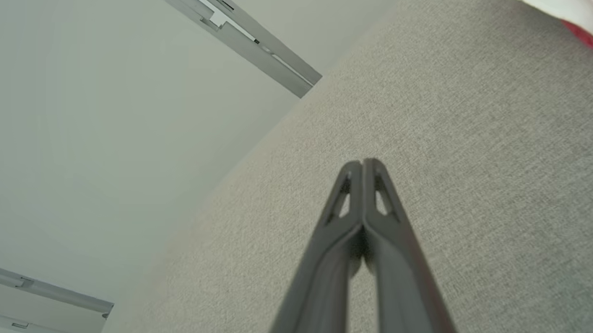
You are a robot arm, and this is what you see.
Can you tell if the spot at (295, 184) is more than 100 mm away from the camera?

Yes.

From the viewpoint of this shot, is the spot at (587, 101) under 80 mm away?

No.

The spot at (232, 254) vs the spot at (21, 135), which is nearer the lens?

The spot at (232, 254).

Distance, the spot at (53, 37) to the spot at (232, 254)? A rough figure will do.

604 mm.

Which sits closer to the camera, the spot at (27, 276) or the spot at (513, 58), in this frame?

The spot at (513, 58).

Quick one: depth of the spot at (53, 37)? A rough figure will do.

697 mm.

Please compute the straight-line distance between the spot at (513, 58) and the spot at (295, 184). A rough figure will do.

206 mm.

